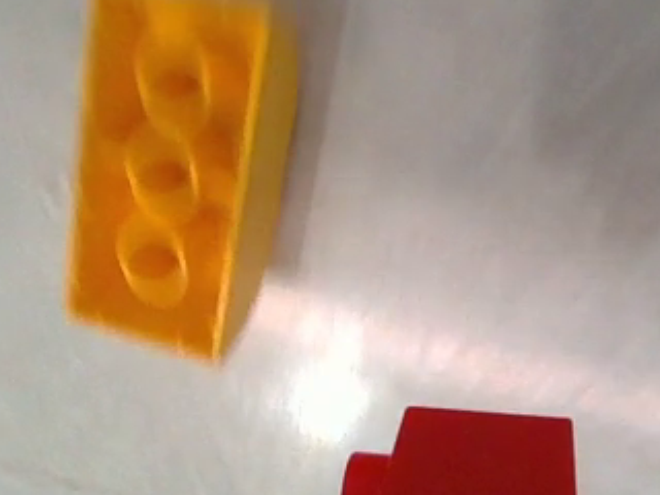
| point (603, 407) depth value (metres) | 0.154 |
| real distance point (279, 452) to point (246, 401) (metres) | 0.014 |
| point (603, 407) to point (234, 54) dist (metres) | 0.096 |
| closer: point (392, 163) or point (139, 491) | point (392, 163) |
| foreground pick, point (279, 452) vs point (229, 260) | point (229, 260) |
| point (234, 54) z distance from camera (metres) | 0.137 |
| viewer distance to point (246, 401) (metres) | 0.178 |
